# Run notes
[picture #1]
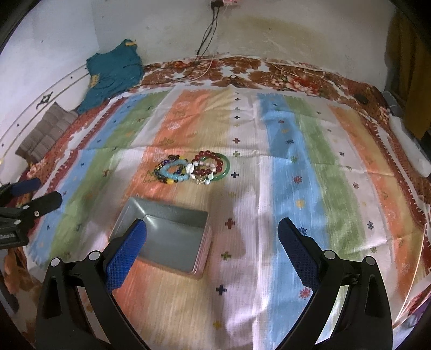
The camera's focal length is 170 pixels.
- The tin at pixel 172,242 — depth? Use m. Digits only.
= 0.259
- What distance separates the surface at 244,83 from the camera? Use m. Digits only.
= 0.668
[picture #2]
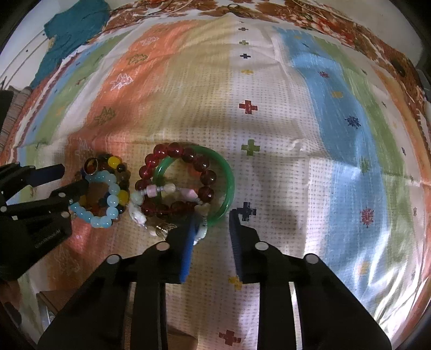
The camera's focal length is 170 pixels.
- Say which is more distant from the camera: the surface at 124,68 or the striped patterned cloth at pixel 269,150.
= surface at 124,68
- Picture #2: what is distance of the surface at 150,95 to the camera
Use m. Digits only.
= 0.178
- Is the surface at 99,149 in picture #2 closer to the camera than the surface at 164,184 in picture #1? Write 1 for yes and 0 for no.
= 1
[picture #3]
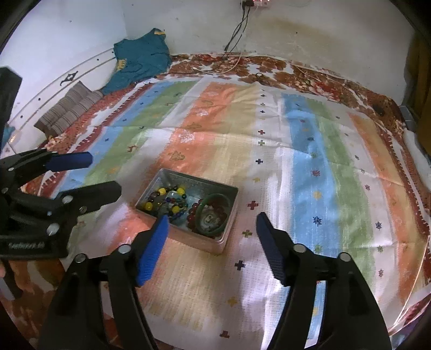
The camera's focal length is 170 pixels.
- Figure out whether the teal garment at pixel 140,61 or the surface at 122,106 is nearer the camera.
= surface at 122,106
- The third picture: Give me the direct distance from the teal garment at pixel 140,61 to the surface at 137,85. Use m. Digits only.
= 0.228
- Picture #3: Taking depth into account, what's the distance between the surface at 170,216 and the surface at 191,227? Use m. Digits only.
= 0.041
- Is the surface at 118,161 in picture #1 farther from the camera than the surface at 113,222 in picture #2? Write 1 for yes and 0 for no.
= 1
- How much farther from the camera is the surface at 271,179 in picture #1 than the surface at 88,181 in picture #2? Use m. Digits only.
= 0.197
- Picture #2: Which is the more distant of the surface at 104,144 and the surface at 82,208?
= surface at 104,144
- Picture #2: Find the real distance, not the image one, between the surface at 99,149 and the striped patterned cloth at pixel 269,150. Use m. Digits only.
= 0.177
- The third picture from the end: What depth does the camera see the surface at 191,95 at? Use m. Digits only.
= 0.588
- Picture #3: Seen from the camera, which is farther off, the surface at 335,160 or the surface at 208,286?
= surface at 335,160
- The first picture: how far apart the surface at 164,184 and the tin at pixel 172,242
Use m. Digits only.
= 0.135
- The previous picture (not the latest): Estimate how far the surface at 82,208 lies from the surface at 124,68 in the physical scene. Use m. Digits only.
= 0.237
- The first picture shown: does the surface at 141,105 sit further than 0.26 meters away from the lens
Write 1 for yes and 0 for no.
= 1
